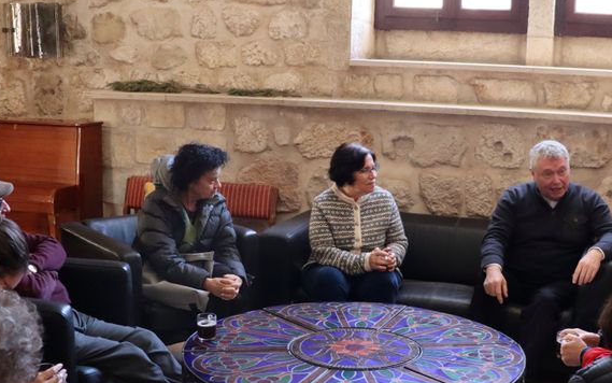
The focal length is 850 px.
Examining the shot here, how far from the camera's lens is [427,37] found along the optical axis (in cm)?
494

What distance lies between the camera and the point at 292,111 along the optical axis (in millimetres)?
4839

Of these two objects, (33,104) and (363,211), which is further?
(33,104)

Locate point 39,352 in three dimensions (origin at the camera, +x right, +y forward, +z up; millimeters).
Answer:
(-504, 1674, -306)

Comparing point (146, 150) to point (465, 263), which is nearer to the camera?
point (465, 263)

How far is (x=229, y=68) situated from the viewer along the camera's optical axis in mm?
5058

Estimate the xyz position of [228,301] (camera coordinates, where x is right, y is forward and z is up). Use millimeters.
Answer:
(-350, 3941, -503)

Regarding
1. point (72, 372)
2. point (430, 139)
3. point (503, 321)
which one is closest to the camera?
point (72, 372)

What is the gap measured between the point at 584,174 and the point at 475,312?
105 cm

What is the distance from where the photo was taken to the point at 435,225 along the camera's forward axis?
4357mm

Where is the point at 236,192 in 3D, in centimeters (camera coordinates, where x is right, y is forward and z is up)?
(-39, 492, 0)

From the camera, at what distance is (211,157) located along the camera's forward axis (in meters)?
3.77

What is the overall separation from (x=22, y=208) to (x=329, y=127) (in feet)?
5.68

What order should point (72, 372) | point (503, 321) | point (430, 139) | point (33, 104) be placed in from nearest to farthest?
point (72, 372) → point (503, 321) → point (430, 139) → point (33, 104)

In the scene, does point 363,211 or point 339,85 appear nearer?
point 363,211

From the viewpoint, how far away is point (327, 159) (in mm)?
4821

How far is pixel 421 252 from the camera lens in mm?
4347

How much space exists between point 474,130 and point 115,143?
2145mm

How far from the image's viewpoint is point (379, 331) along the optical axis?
2.95 metres

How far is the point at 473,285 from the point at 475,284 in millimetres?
177

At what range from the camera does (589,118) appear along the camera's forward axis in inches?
166

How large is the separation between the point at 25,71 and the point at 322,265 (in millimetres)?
2625

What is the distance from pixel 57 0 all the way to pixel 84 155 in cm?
103
